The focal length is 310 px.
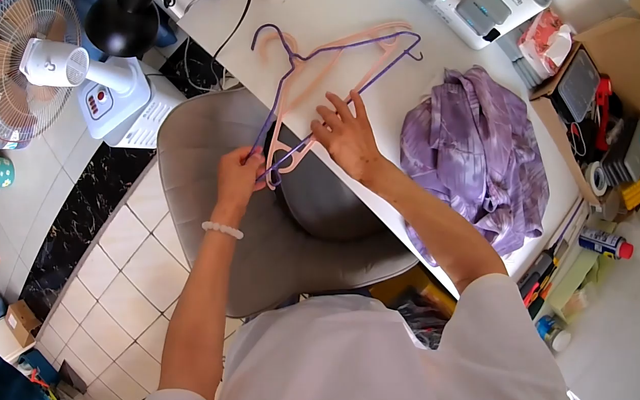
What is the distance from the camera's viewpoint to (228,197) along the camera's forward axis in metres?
0.422

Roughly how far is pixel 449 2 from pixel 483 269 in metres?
0.440

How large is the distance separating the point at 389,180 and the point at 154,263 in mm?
1277

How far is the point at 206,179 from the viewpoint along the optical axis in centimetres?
49.7

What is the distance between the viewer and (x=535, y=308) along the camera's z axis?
1.870 ft

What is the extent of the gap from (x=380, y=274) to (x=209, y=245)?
465 mm

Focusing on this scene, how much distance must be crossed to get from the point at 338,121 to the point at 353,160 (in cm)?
6.5

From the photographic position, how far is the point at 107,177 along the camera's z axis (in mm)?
1232

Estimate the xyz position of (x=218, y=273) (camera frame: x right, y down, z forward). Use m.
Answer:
(-0.127, 0.096, 0.375)

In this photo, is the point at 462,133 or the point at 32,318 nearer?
the point at 462,133

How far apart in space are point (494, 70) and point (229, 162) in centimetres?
53.3

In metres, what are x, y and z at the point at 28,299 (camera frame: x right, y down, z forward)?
(-1.885, 0.748, 1.300)

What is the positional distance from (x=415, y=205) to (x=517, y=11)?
1.098 ft

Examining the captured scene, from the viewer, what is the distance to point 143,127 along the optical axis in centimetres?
94.2

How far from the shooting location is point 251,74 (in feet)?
1.632

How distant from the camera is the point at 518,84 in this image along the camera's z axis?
0.522 meters

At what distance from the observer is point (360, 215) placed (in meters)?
0.886

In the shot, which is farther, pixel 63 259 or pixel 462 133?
pixel 63 259

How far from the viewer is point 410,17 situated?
0.493m

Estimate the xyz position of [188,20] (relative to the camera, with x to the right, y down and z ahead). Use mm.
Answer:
(-252, -348, 493)
